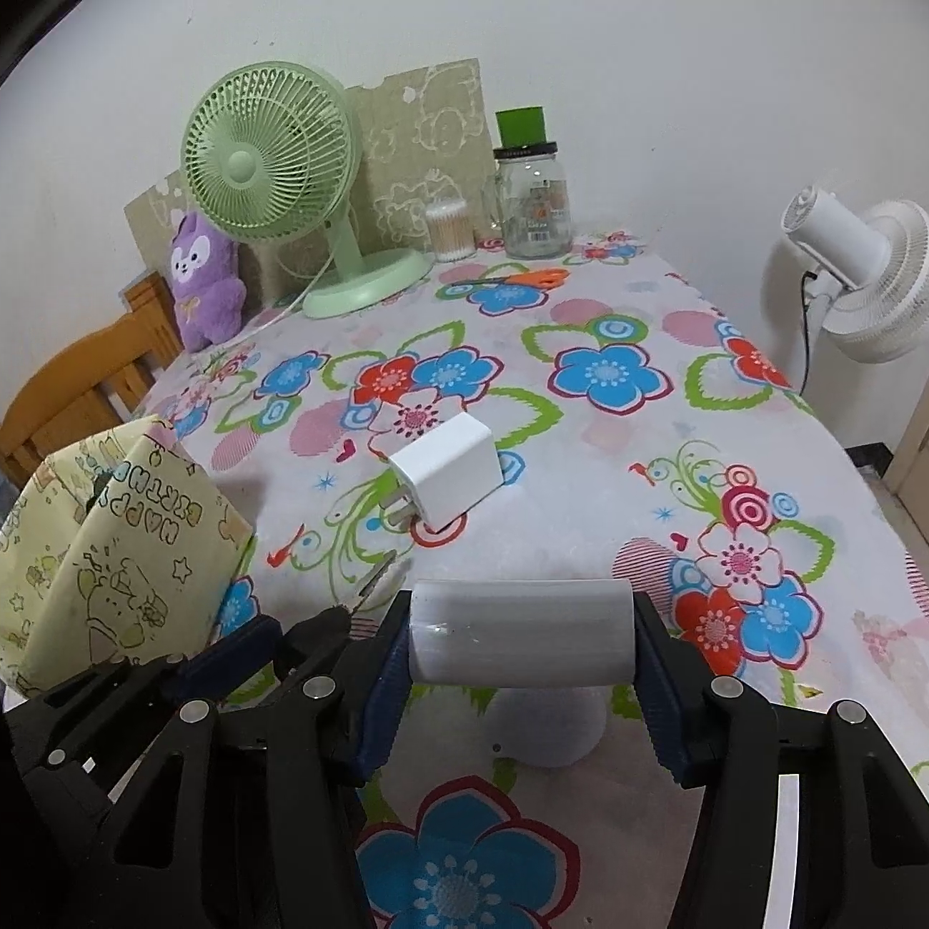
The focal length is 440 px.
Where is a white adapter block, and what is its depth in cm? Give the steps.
Location: (449, 469)
Endpoints: (426, 434), (476, 503)
Size in the image = √((476 - 426)² + (503 - 434)²) = 85 px
Actual size ≈ 4.2 cm
Distance from the camera = focal length · actual size / size in the image = 440 · 4.2 / 85 = 21.7 cm
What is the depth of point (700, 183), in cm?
51.2
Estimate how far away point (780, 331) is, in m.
0.710
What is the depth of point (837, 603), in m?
0.155
